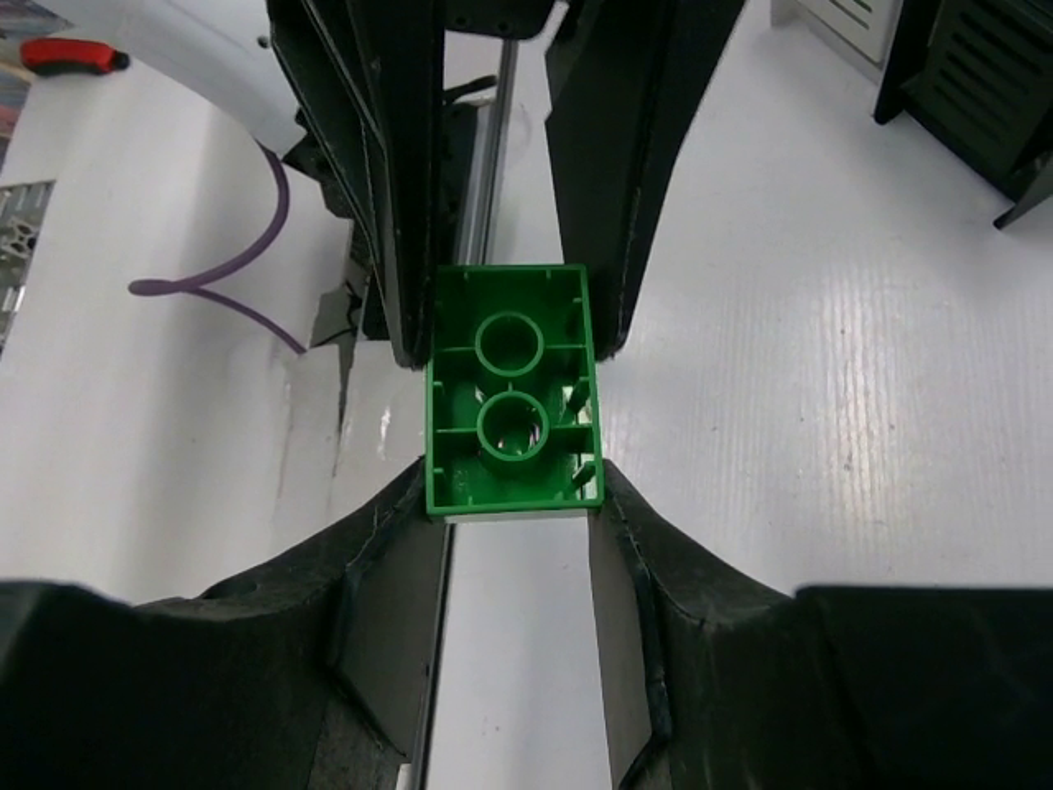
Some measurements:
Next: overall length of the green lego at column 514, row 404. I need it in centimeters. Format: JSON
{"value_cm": 4.8}
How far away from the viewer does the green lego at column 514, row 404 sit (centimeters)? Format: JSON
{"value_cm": 12.3}
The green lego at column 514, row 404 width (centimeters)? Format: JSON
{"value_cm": 3.2}
